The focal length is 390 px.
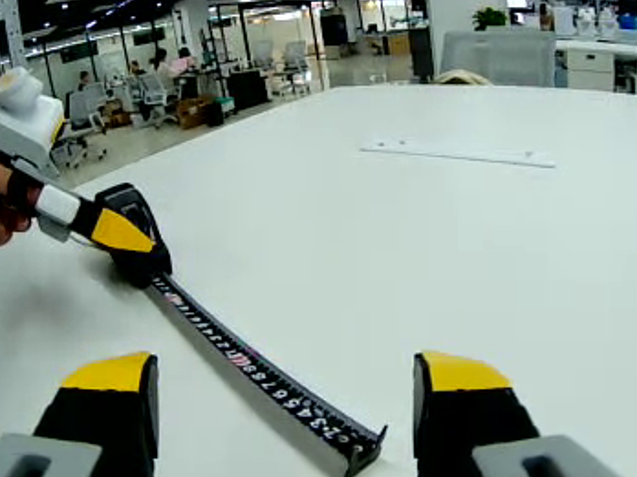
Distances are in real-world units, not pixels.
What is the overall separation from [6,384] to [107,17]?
6.123m

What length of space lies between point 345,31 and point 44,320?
5422 millimetres

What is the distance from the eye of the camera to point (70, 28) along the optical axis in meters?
4.242

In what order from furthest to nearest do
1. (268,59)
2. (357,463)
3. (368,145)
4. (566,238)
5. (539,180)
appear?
1. (268,59)
2. (368,145)
3. (539,180)
4. (566,238)
5. (357,463)

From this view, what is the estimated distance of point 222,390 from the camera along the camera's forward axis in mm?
221

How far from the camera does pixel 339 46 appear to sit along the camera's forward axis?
193.86 inches

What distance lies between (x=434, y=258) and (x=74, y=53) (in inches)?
240.50

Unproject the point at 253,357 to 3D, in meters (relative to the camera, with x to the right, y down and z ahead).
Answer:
(-0.039, 0.074, 0.230)

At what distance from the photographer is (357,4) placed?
16.192ft

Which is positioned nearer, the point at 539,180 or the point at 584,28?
the point at 539,180

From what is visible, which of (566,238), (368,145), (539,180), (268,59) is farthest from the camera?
(268,59)

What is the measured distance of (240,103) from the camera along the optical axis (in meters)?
4.624

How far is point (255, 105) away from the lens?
4.716m

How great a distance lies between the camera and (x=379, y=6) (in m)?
4.899

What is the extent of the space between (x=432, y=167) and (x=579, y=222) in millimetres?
219

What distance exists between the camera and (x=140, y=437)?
0.069 meters

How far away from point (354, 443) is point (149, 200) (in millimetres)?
474

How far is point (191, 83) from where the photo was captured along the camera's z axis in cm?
464.1

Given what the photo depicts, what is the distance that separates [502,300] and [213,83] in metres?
5.167

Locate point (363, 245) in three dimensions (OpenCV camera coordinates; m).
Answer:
(0.040, 0.007, 0.349)

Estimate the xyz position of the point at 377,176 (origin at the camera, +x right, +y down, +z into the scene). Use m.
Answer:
(0.076, -0.078, 0.488)

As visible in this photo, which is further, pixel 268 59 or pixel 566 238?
pixel 268 59

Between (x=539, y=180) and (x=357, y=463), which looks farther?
(x=539, y=180)
